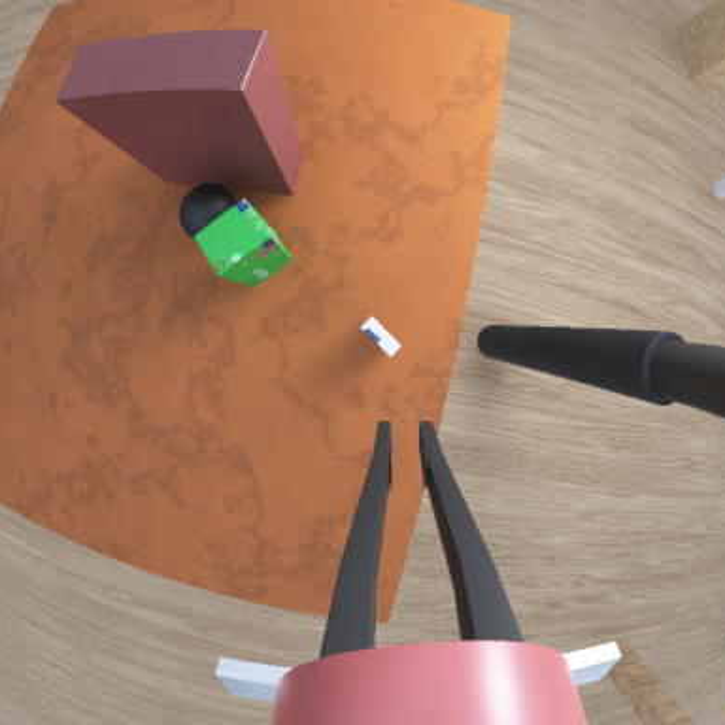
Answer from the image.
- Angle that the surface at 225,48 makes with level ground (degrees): 0°
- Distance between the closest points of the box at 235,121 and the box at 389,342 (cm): 14.3 centimetres
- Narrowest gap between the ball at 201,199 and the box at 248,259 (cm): 1.7 centimetres
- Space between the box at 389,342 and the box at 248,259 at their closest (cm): 9.2 centimetres
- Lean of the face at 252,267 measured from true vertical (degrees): 0°
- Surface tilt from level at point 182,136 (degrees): 90°
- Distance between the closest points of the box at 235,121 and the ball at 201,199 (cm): 0.6 centimetres
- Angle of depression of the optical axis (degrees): 84°
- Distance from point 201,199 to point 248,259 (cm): 9.3 centimetres
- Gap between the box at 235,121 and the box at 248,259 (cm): 3.8 centimetres
